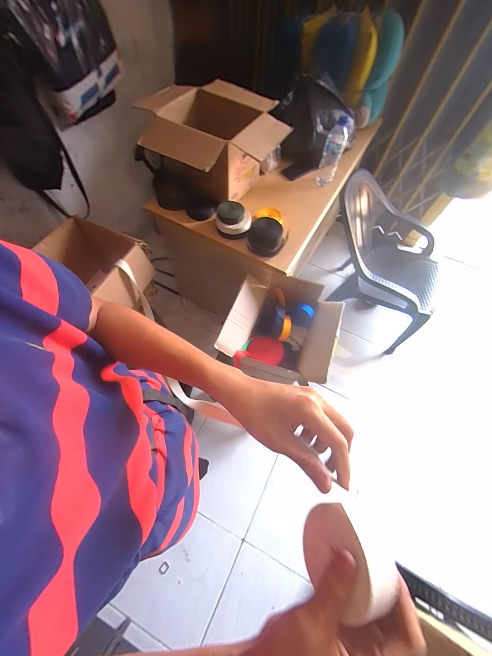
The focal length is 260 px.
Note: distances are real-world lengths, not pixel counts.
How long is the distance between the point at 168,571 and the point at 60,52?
1916 mm

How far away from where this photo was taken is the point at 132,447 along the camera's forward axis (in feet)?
0.967

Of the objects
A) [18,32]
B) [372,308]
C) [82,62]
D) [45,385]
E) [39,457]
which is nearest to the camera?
[39,457]

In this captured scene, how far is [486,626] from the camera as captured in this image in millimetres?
672

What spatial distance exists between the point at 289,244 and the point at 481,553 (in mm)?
1536

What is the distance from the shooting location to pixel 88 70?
94.6 centimetres

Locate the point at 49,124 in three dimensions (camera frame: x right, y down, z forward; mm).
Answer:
(-684, -706, 891)

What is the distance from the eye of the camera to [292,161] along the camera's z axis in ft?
3.498

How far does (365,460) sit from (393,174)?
1.711 meters

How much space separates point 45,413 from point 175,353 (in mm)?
124

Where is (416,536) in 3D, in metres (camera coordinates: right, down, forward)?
(0.789, 0.964, 1.185)

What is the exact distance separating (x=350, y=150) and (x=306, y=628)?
1391 mm

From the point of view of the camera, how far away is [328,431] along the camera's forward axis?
8.97 inches

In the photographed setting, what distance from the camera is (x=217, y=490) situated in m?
1.241

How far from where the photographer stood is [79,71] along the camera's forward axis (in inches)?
36.54

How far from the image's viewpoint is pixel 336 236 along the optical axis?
70.88 inches

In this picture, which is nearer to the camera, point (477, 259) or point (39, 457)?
point (39, 457)

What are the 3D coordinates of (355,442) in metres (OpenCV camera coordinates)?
(0.582, 0.605, 1.359)

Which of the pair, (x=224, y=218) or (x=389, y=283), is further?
(x=389, y=283)

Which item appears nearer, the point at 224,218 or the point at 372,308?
the point at 224,218

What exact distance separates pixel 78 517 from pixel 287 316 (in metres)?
0.729

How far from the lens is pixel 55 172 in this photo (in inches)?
35.40

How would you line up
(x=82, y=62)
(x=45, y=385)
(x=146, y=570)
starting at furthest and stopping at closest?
1. (x=146, y=570)
2. (x=82, y=62)
3. (x=45, y=385)
